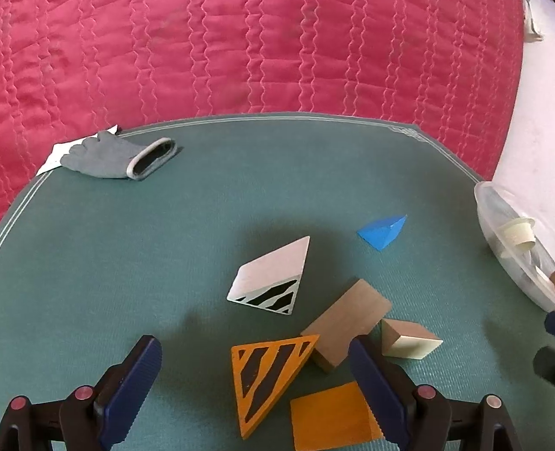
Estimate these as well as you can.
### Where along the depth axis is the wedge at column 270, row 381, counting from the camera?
That's 3.8 inches.

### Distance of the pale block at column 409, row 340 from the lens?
Approximately 4.7 inches.

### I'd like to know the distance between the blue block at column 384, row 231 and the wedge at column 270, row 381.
It's about 5.7 inches.

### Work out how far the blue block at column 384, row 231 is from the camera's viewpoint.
7.7 inches.

